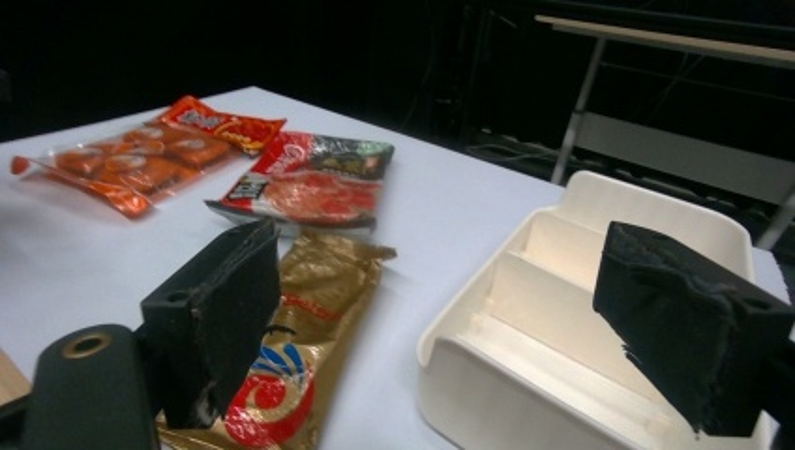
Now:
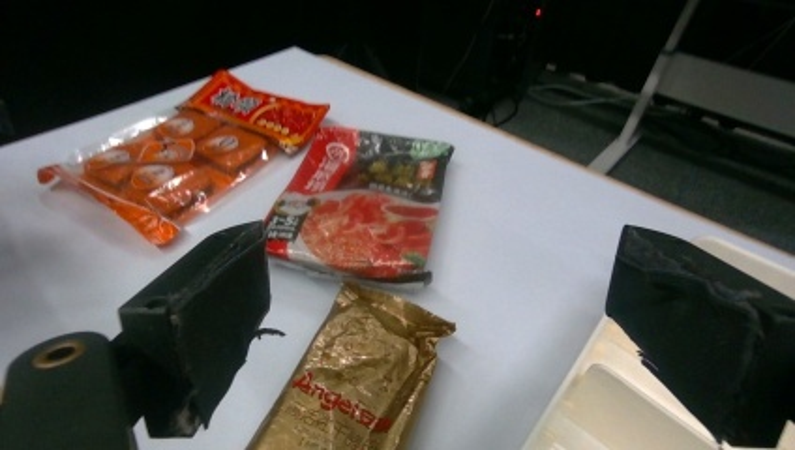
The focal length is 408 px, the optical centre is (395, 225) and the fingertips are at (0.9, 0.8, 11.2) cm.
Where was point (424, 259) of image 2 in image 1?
[369, 213]
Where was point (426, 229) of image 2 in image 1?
[371, 195]
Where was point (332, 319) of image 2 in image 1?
[293, 252]
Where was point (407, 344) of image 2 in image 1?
[356, 268]
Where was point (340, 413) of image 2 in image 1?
[299, 308]
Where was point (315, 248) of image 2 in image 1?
[276, 204]
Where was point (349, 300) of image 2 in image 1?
[306, 242]
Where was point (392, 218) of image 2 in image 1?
[342, 187]
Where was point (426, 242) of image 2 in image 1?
[371, 203]
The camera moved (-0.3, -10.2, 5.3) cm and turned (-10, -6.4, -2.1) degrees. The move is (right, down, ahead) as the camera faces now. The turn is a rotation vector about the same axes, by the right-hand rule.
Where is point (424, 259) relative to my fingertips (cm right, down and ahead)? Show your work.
Match in image 1: (369, 213)
Lens distortion: small
Corrected for the turn = (369, 213) rotated by (10, 6.4, 2.1) degrees = (416, 140)
Parallax in y = 140 - 259 = -119 px
Pixels from centre = 140 - 225 = -85 px
Depth = (focal length * move down - pixels from centre * move ahead) / parallax = (408 * (-10.2) - (-85) * 5.3) / (-119) = (-4161.6 - (-450.5)) / (-119) = -3711.1 / (-119) = 31.2 cm
Right of the camera = (x - centre x) * depth / focal length = (424 - 395) * 31.2 / 408 = 2.2 cm
Down from the camera = (y - centre y) * depth / focal length = (259 - 225) * 31.2 / 408 = 2.6 cm
Offset = (right, down, depth) - fingertips = (2.2, 2.6, 31.2) - (0.9, 0.8, 11.2) = (1.3, 1.8, 20.0) cm
Would closing now pinch that exact spot? no
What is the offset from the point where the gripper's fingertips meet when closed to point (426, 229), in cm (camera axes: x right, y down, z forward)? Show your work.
Match in image 1: (371, 195)
Lens distortion: small
Corrected for the turn = (371, 195) rotated by (10, 6.4, 2.1) degrees = (419, 122)
Parallax in y = 122 - 229 = -107 px
Pixels from centre = 122 - 225 = -103 px
Depth = (focal length * move down - pixels from centre * move ahead) / parallax = (408 * (-10.2) - (-103) * 5.3) / (-107) = (-4161.6 - (-545.9)) / (-107) = -3615.7 / (-107) = 33.8 cm
Right of the camera = (x - centre x) * depth / focal length = (426 - 395) * 33.8 / 408 = 2.6 cm
Down from the camera = (y - centre y) * depth / focal length = (229 - 225) * 33.8 / 408 = 0.3 cm
Offset = (right, down, depth) - fingertips = (2.6, 0.3, 33.8) - (0.9, 0.8, 11.2) = (1.7, -0.5, 22.6) cm
Would closing now pinch that exact spot? no
